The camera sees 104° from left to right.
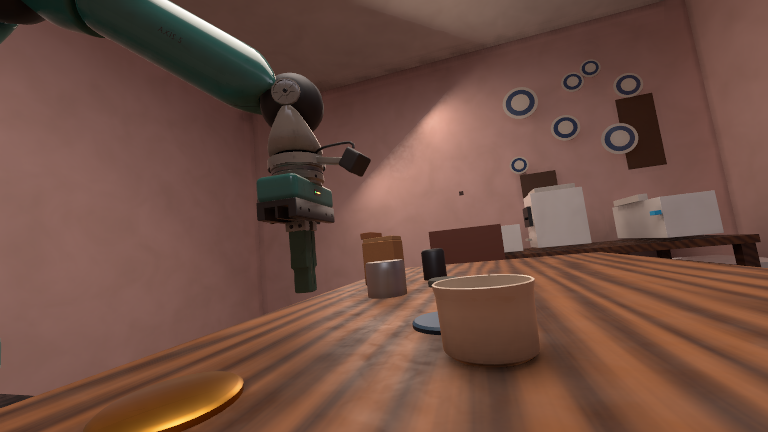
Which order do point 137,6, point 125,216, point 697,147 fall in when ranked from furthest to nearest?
1. point 697,147
2. point 125,216
3. point 137,6

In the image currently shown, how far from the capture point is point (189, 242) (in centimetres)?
300.5

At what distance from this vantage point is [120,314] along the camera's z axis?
2.354m

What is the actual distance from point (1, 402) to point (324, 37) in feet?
10.279

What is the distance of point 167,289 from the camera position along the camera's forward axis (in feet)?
8.968

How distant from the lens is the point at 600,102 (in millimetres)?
2980

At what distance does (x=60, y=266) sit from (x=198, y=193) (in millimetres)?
1293

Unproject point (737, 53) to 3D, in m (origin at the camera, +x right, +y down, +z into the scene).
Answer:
(2.816, -1.294, 2.399)

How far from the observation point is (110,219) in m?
2.371

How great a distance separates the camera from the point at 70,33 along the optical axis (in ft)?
7.462

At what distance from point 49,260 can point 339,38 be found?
2879 mm

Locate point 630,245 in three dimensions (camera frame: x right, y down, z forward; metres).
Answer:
(1.630, 0.195, 1.991)

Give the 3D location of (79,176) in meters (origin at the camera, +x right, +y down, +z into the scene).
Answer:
(-2.240, -0.291, 2.215)

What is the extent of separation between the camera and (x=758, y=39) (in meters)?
2.223

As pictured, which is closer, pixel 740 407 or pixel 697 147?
pixel 740 407

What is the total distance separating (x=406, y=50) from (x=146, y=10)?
332.8 centimetres

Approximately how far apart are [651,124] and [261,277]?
4578 millimetres

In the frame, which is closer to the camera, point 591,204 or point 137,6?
point 137,6

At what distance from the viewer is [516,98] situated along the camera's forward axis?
3.141 m

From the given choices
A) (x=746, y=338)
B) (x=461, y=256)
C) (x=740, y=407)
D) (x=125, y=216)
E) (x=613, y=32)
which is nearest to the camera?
(x=740, y=407)

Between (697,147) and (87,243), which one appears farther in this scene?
(697,147)

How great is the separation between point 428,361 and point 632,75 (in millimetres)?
3778

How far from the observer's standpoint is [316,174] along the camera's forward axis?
0.360 m
